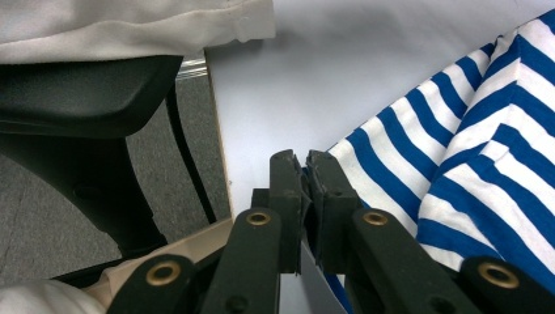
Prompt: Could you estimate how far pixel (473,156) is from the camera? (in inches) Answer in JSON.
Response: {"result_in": 4.9}

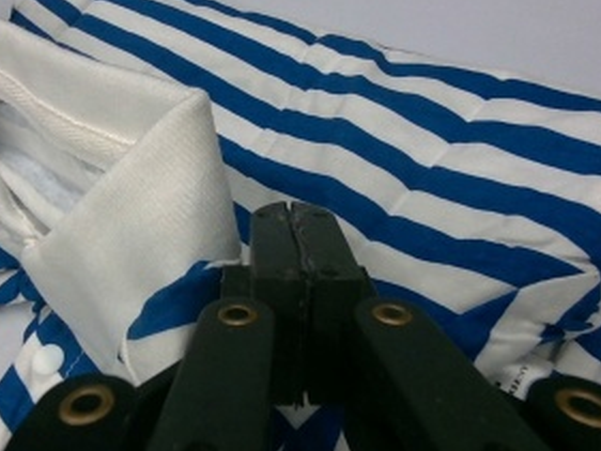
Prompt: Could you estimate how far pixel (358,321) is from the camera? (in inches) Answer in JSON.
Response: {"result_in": 2.8}

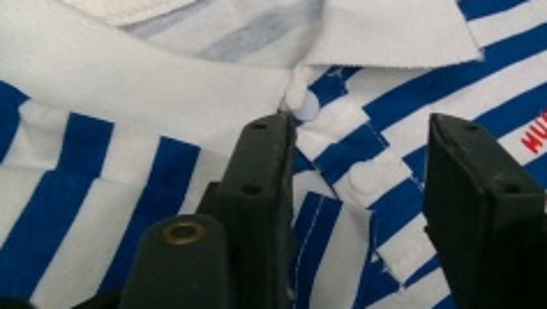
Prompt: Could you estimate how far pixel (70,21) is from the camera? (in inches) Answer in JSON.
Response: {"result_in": 5.1}

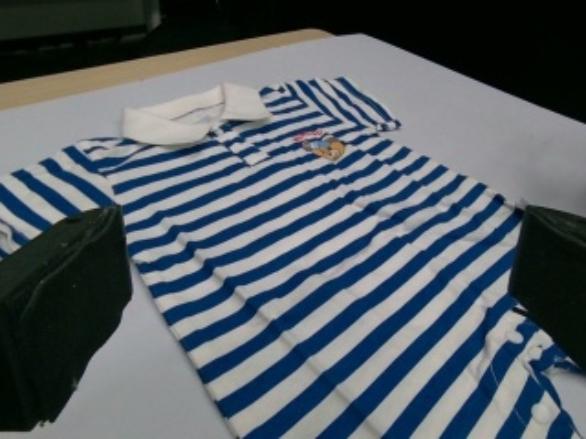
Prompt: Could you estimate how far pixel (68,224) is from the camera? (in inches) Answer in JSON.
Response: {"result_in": 3.2}

